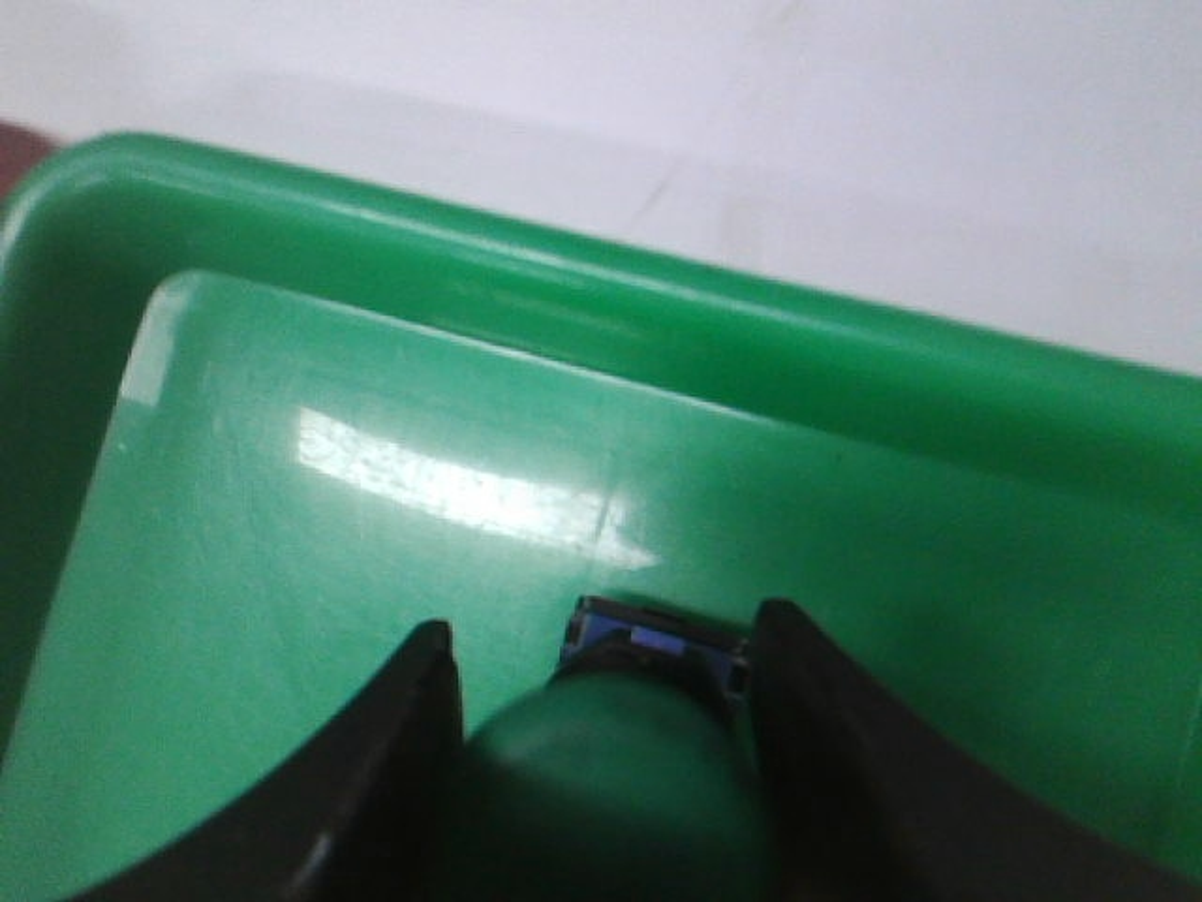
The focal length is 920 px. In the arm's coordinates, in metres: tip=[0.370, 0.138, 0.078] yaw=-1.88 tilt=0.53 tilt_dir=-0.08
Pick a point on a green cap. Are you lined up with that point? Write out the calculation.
Green cap: at (620, 792)
Where the gripper would land: (618, 683)
Offset right in the image ~ 0.003 m
Offset up in the image ~ -0.007 m
Image right, in the arm's axes = (cos(yaw), sin(yaw)) = (cos(-1.88), sin(-1.88)) = (-0.304, -0.953)
Image up, in the arm's axes = (-sin(yaw), cos(yaw)) = (0.953, -0.304)
Move = offset right * image right + offset up * image up = 0.003 * (-0.304, -0.953) + (-0.007) * (0.953, -0.304) = (-0.008, -0.001) m
Target = tip + move = (0.370, 0.138) + (-0.008, -0.001) = (0.362, 0.137) m
Length of the move = sqrt((-0.008)**2 + (-0.001)**2) = 0.008 m
Lined up (within 0.02 m)? 0.008 < 0.02, so yes
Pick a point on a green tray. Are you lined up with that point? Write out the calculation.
Green tray: at (340, 510)
Where the gripper would land: (618, 683)
Offset right in the image ~ -0.064 m
Offset up in the image ~ 0.028 m
Image right, in the arm's axes = (cos(yaw), sin(yaw)) = (cos(-1.88), sin(-1.88)) = (-0.304, -0.953)
Image up, in the arm's axes = (-sin(yaw), cos(yaw)) = (0.953, -0.304)
Move = offset right * image right + offset up * image up = -0.064 * (-0.304, -0.953) + 0.028 * (0.953, -0.304) = (0.046, 0.052) m
Target = tip + move = (0.370, 0.138) + (0.046, 0.052) = (0.416, 0.190) m
Length of the move = sqrt(0.046**2 + 0.052**2) = 0.069 m
Lined up (within 0.02 m)? 0.069 >= 0.02, so no
